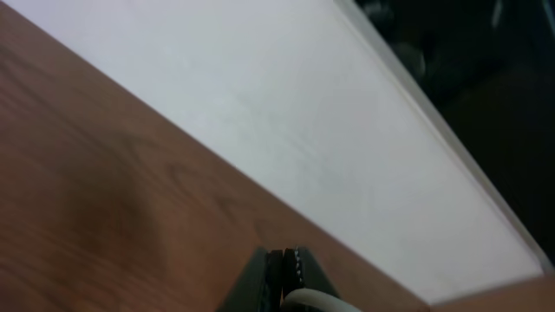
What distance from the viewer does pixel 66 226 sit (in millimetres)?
338

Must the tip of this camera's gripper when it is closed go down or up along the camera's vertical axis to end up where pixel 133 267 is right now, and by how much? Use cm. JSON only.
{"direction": "down", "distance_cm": 11.1}

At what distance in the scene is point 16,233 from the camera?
11.89 inches

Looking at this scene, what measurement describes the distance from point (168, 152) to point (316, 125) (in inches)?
10.97

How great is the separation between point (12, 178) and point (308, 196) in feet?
1.68

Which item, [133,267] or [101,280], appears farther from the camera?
[133,267]

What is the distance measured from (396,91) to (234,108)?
0.29 m

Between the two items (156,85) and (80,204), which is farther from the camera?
(156,85)

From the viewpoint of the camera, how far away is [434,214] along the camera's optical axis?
697mm

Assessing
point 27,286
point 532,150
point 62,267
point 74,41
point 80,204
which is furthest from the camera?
point 532,150

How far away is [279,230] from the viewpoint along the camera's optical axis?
62.1 centimetres

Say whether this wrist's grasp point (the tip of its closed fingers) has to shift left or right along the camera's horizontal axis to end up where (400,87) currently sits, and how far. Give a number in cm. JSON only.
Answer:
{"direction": "right", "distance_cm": 21.2}

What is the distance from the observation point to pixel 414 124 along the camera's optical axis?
0.54 meters

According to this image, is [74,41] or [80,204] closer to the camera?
[80,204]

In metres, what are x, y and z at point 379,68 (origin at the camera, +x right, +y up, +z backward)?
(0.166, 0.150, -0.470)

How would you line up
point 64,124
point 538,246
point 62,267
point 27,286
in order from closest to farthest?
point 27,286 → point 62,267 → point 64,124 → point 538,246

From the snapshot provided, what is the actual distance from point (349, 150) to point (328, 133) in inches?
2.47

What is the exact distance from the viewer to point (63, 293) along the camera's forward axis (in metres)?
0.30

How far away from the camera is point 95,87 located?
473mm

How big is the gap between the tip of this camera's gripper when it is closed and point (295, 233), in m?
0.58

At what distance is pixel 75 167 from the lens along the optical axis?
381mm

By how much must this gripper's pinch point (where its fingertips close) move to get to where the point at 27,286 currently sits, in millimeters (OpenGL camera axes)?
(-259, -99, -192)

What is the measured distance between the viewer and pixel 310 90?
497 mm

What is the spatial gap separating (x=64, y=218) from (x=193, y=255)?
7.09 inches

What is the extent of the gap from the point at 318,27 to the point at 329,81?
92 millimetres

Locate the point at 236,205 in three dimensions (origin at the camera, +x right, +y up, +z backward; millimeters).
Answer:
(-88, -97, -566)

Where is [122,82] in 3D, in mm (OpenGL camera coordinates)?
(-280, 133, -497)
